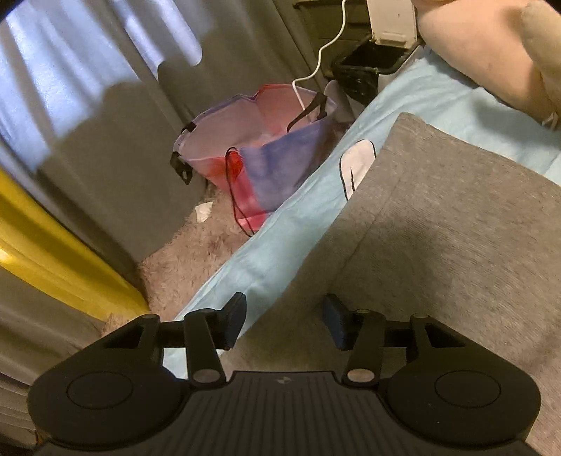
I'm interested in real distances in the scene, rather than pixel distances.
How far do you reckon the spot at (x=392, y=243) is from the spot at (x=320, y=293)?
2 inches

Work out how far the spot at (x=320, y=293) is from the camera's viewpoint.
6 inches

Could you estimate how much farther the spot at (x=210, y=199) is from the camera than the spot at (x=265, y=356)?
29 inches

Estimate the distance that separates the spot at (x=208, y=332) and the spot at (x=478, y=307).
5 inches

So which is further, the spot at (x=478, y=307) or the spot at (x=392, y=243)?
the spot at (x=392, y=243)

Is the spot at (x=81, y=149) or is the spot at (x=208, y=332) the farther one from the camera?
the spot at (x=81, y=149)

